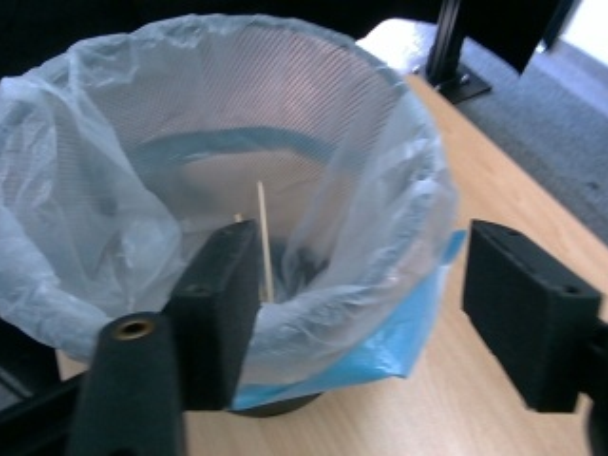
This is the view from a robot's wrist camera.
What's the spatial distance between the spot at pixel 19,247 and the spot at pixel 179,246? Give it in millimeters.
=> 177mm
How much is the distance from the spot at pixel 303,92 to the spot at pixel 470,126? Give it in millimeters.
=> 383mm
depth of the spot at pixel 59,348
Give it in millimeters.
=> 164mm
